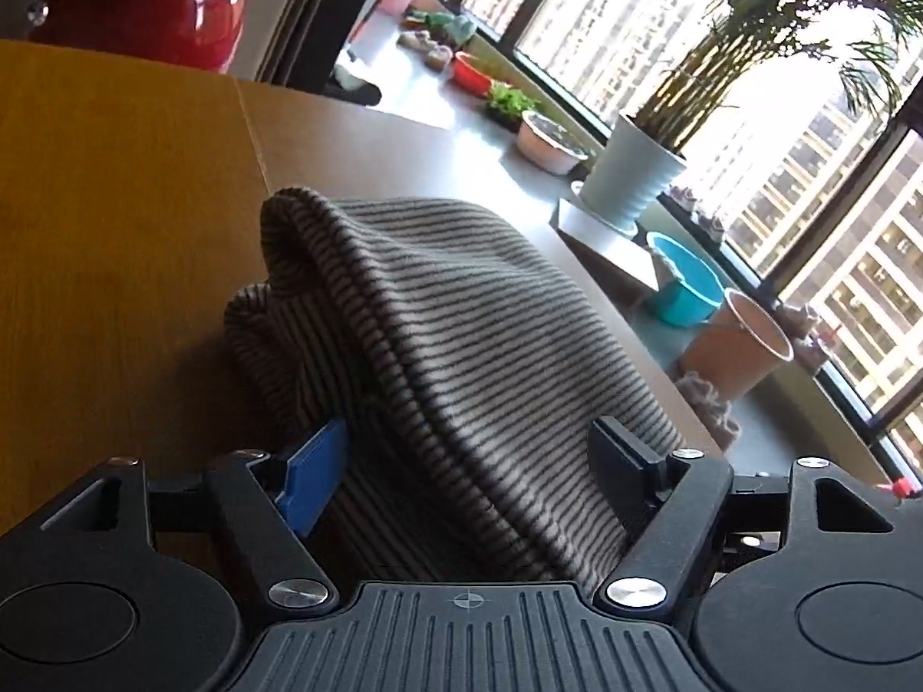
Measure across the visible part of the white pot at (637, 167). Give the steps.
Physical size ≈ 25.2 cm
Edges: (599, 157), (653, 198)
Size in the image = √((653 - 599)² + (198 - 157)²) = 68 px
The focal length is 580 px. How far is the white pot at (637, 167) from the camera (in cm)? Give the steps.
Distance = focal length × physical size / size in the image = 580 × 25.2 / 68 = 214.9 cm
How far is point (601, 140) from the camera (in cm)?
248.7
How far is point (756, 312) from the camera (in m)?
1.72
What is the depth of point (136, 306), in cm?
22.0
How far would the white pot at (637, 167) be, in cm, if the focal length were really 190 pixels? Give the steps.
Distance = focal length × physical size / size in the image = 190 × 25.2 / 68 = 70.4 cm
